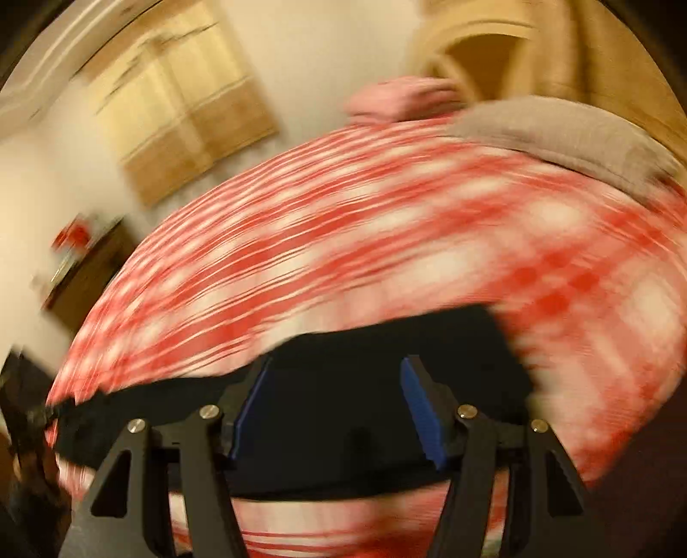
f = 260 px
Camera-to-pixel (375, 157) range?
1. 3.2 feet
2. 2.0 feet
2
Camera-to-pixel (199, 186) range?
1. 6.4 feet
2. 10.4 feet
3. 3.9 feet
1
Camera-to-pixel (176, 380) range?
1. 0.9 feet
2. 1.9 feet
1
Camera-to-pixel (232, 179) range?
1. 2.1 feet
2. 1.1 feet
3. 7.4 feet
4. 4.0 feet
4
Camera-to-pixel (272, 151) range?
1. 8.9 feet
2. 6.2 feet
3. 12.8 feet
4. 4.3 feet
2
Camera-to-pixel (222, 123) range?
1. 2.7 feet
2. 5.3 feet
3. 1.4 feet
2
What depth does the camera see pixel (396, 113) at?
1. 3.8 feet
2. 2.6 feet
2
